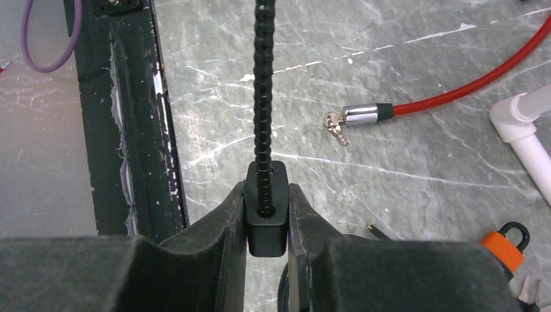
Of pixel [498, 266] and pixel [86, 181], the shallower in depth is pixel [498, 266].
The distance from the camera to pixel [347, 219] is 35.6 cm.
The distance from the camera to pixel [166, 119] is 38.8 cm.
A string stretched from pixel [375, 75] to pixel [498, 266] would measure 38.1 cm.
From the lens, pixel [372, 84] is about 37.7 cm away.
